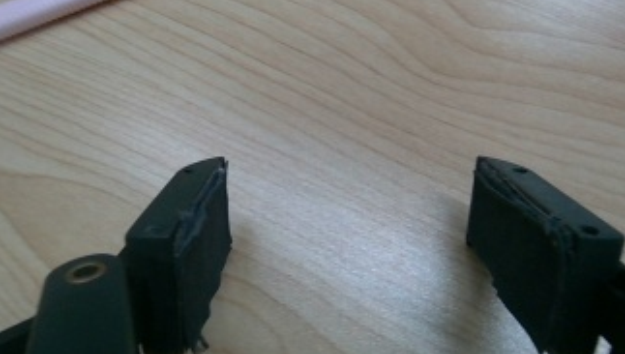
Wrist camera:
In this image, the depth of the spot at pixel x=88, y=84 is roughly 13.7 centimeters.
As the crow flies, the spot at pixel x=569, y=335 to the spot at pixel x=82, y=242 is 11.3 centimeters.
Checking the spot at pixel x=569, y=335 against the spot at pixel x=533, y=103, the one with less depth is the spot at pixel x=569, y=335.
